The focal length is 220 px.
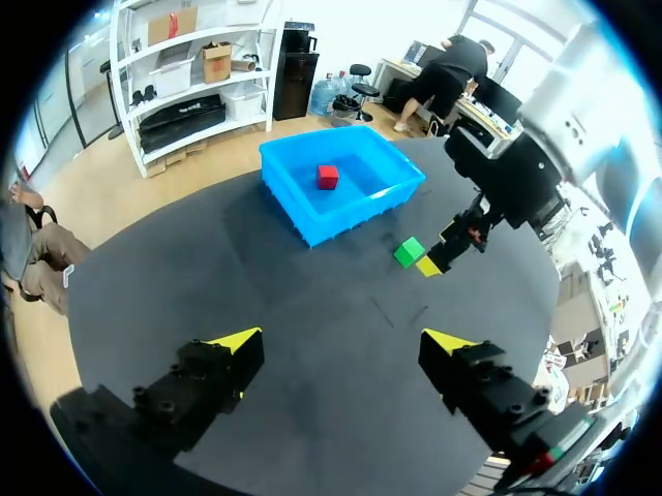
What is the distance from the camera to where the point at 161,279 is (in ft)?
0.708

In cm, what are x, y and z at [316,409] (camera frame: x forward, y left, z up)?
(19.5, 2.8, -17.4)

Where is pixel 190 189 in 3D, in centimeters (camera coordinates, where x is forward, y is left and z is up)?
(112.4, 97.2, 41.0)

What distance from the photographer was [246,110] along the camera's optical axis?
4.225 feet

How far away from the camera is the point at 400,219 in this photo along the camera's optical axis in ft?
1.214

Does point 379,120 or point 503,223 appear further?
point 379,120

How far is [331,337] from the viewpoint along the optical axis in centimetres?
24.4

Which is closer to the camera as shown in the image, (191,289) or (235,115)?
(191,289)

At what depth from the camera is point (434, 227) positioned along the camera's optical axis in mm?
384

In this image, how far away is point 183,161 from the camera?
1211 mm

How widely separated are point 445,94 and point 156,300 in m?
2.341

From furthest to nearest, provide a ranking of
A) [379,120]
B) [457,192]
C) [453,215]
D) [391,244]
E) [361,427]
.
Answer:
[379,120] > [457,192] > [453,215] > [391,244] > [361,427]

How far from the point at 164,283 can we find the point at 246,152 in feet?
4.854

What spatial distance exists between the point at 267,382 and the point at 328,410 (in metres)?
0.075

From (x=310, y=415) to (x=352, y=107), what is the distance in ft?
6.712

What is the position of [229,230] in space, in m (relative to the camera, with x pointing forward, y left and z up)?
(0.280, 0.159, 0.031)

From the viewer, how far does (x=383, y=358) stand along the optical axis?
245mm

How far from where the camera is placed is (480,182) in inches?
6.43

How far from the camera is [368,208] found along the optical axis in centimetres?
30.1

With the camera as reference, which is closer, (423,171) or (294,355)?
(294,355)

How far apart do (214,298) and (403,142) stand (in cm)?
57.7

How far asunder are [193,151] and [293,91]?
3.180 ft

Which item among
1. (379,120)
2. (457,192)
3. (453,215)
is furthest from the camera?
(379,120)
